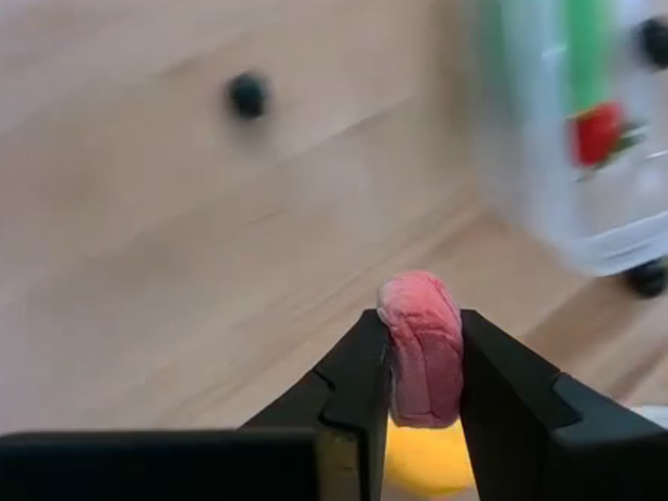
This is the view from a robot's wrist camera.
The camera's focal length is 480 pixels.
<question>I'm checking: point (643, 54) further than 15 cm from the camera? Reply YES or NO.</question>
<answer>YES</answer>
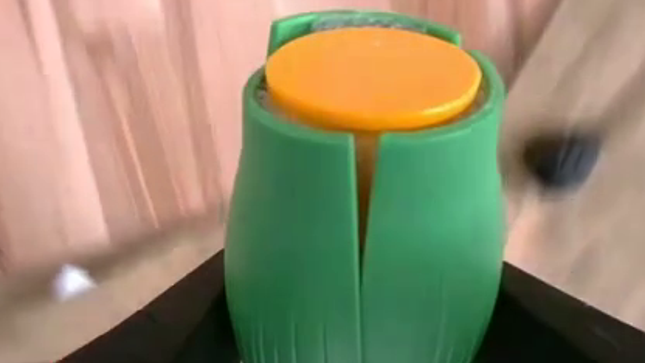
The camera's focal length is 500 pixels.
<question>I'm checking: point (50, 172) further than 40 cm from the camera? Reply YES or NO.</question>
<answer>NO</answer>
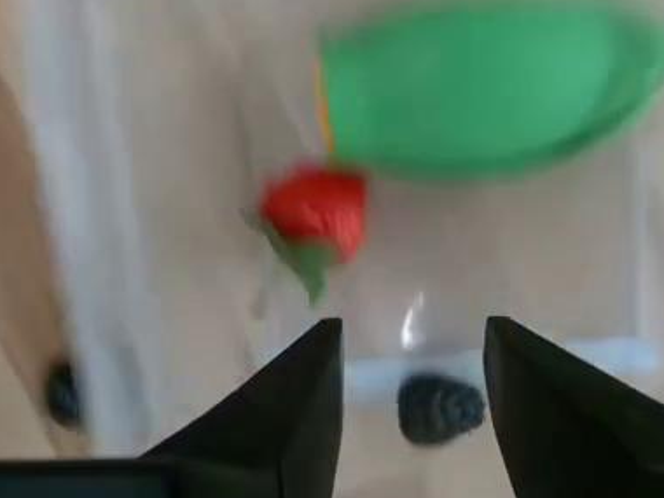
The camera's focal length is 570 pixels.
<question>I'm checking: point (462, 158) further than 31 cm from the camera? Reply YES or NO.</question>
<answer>NO</answer>
